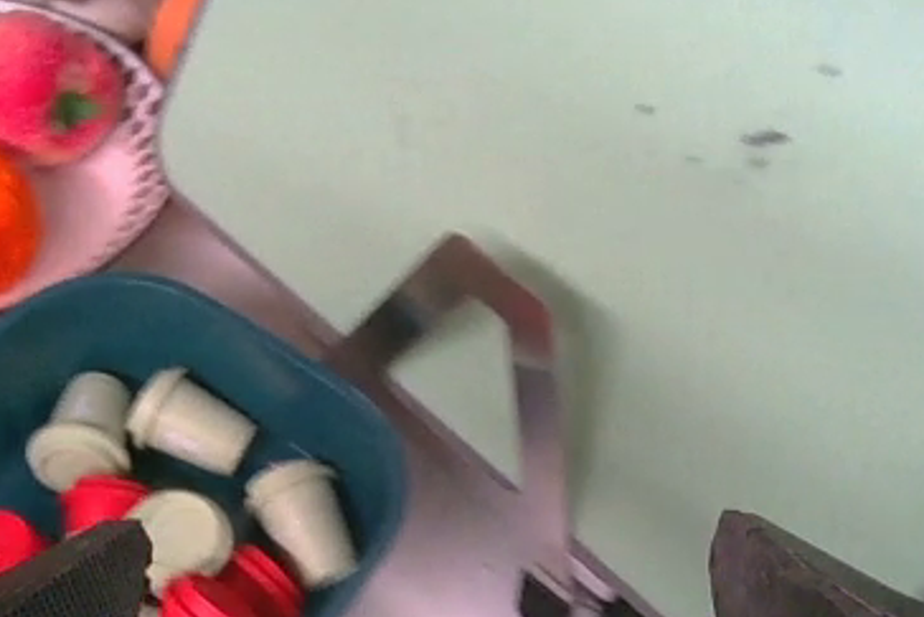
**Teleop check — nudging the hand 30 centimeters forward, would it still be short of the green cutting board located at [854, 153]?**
No

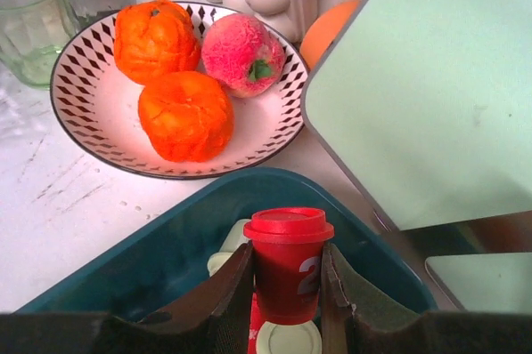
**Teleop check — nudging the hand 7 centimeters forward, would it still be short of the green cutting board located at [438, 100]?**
Yes

